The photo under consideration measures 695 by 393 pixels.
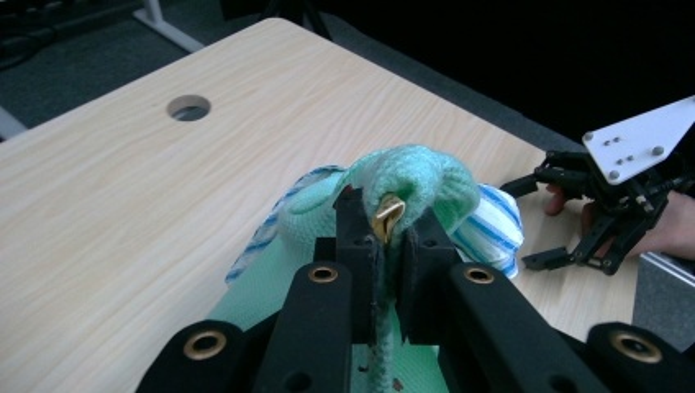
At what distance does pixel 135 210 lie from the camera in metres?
0.33

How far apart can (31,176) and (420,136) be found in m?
0.41

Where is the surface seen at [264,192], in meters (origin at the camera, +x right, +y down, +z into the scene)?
(-0.085, -0.004, 0.363)

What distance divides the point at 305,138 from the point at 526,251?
27.2cm

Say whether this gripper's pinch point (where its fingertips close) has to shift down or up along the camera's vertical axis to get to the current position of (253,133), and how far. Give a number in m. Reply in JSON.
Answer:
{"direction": "up", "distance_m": 0.081}

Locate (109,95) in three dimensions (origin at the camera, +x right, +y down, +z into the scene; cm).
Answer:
(-28.1, -11.9, 41.6)

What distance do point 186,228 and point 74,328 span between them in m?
0.11

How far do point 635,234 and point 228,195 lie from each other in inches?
14.55

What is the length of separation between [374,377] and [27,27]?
6.872ft

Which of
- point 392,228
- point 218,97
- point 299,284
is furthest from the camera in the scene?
point 218,97

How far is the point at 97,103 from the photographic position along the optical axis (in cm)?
40.6

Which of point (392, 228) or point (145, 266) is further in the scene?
point (145, 266)

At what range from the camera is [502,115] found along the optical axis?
4.760 ft

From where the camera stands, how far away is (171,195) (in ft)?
1.13

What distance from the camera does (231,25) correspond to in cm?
172.5

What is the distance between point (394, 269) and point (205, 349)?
0.05 m

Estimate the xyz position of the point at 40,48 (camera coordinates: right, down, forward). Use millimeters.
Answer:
(-1265, -611, 1453)

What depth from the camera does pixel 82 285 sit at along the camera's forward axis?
282 millimetres

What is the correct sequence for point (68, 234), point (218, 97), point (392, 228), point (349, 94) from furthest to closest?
point (349, 94), point (218, 97), point (68, 234), point (392, 228)

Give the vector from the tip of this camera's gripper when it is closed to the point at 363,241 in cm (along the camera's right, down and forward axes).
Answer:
(-0.6, 0.3, -2.9)

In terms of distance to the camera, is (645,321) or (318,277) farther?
(645,321)

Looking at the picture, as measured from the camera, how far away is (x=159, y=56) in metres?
1.53

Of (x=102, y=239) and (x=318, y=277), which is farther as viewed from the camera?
(x=102, y=239)

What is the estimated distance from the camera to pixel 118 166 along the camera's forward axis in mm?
357

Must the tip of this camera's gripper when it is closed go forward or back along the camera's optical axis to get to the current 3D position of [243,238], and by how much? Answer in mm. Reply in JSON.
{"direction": "forward", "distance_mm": 215}

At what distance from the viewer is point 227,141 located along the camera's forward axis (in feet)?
1.31

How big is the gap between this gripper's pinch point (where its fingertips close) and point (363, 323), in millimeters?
39
